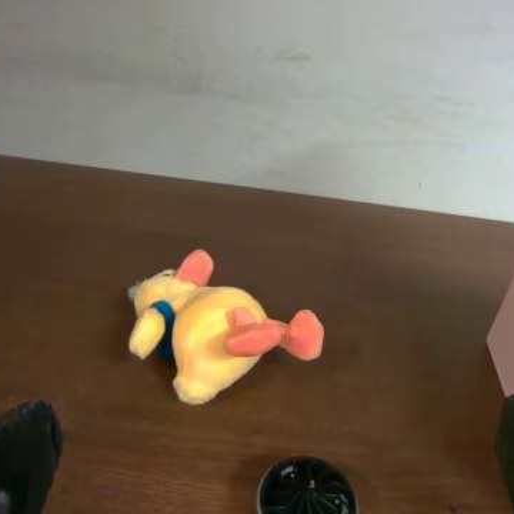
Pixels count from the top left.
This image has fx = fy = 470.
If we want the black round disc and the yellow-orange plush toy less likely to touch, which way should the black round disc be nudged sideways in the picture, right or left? right
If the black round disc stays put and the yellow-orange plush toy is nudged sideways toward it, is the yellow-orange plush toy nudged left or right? right
